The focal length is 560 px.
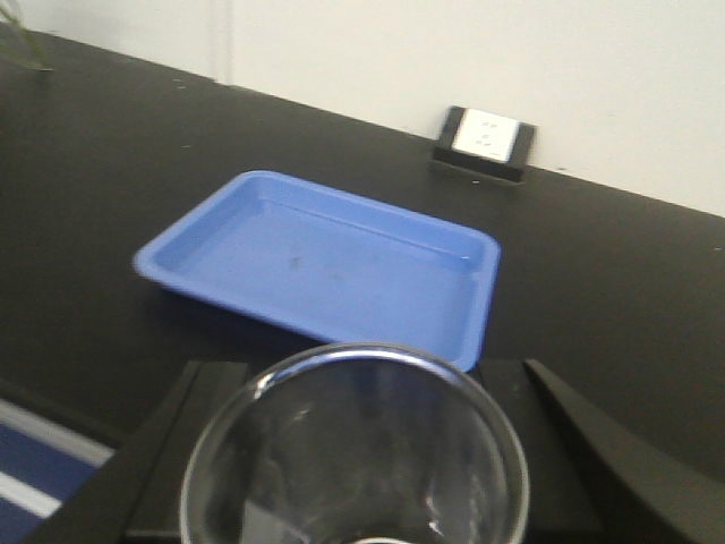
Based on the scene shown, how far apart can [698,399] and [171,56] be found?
3.401ft

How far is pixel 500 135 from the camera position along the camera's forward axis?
0.919 meters

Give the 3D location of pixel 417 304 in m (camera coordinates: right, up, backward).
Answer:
(0.059, -0.053, -0.591)

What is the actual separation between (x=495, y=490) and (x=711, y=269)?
2.643 feet

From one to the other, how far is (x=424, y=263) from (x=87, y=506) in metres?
0.592

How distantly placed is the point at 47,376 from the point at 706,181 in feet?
3.069

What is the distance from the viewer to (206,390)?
0.347 feet

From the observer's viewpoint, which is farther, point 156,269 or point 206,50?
point 206,50

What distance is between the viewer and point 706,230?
85.0 centimetres

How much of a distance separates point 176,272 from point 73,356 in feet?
0.435

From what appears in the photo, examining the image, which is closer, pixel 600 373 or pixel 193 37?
pixel 600 373

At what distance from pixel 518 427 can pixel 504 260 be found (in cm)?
61.8

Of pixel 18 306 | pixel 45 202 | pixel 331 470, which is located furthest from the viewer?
pixel 45 202

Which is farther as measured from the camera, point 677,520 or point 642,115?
point 642,115

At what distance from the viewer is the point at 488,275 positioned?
1.974 feet

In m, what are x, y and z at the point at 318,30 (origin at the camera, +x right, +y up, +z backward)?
(-0.074, 0.392, -0.980)

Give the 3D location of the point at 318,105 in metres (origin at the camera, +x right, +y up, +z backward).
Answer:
(-0.080, 0.278, -1.048)

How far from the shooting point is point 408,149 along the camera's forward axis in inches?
37.19

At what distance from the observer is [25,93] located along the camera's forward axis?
897 mm

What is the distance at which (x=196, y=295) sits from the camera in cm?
50.0

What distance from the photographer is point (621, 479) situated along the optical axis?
0.248 feet

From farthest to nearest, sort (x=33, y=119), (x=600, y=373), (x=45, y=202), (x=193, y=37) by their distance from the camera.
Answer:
(x=193, y=37) → (x=33, y=119) → (x=45, y=202) → (x=600, y=373)

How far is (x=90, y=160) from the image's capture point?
743mm
